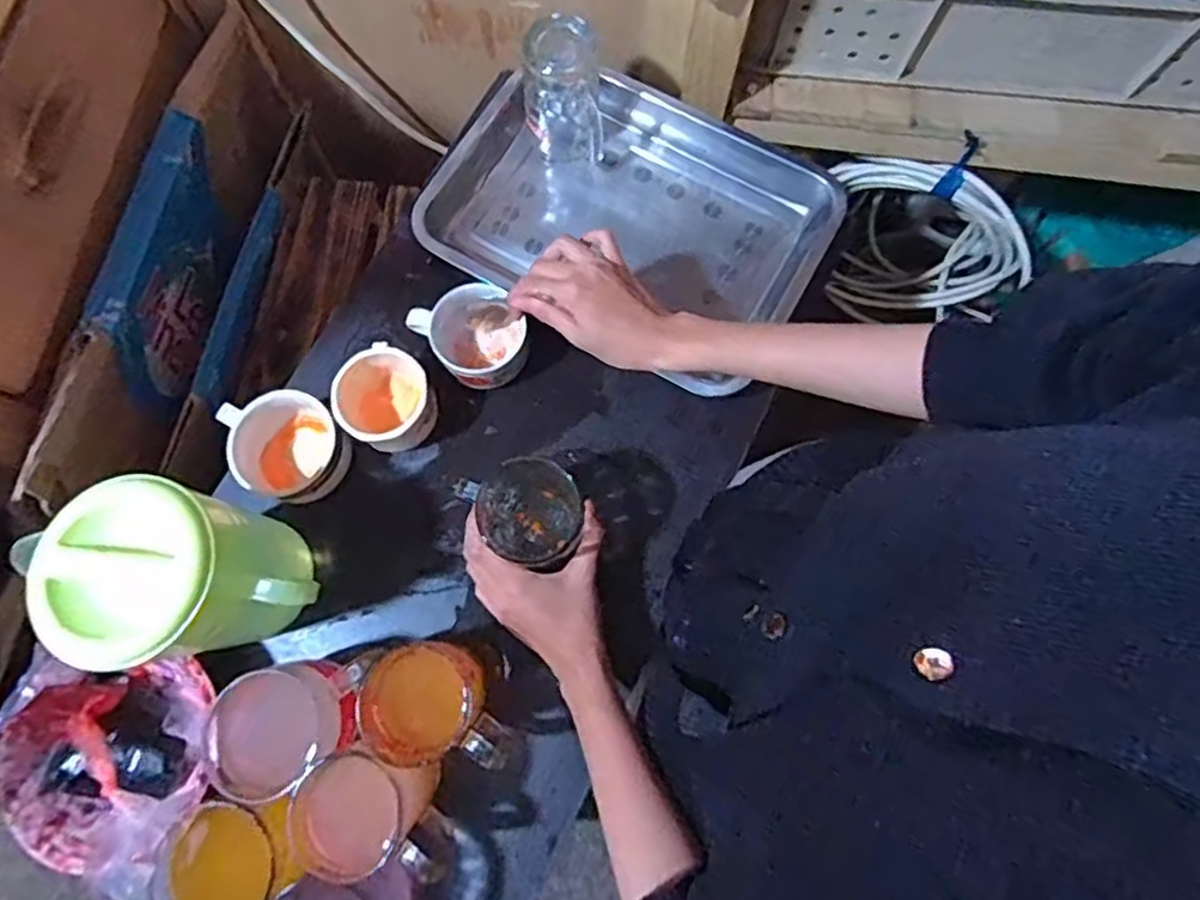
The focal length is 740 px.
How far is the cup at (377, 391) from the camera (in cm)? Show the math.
Endpoints: (384, 341), (384, 452)
True size ≈ 9.4 cm
Apparent size = 452 − 341 = 111 px
Depth = focal length × true size ÷ apparent size = 740 × 9.4 ÷ 111 = 62.7 cm
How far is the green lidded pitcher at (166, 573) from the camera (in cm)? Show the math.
Endpoints: (25, 612), (311, 551)
True size ≈ 20.5 cm
Apparent size = √((311 − 25)² + (612 − 551)²) = 292 px
Depth = focal length × true size ÷ apparent size = 740 × 20.5 ÷ 292 = 52.0 cm
